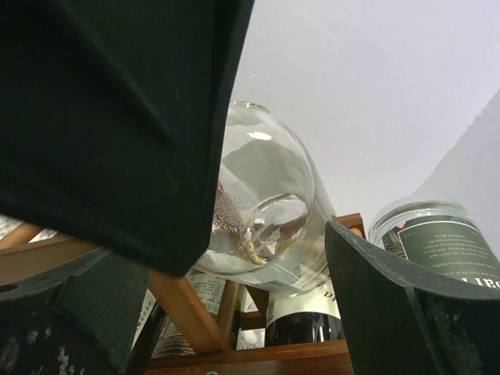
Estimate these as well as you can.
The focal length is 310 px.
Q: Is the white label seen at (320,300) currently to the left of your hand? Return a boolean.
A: false
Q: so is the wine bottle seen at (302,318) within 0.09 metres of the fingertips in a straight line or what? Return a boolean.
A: false
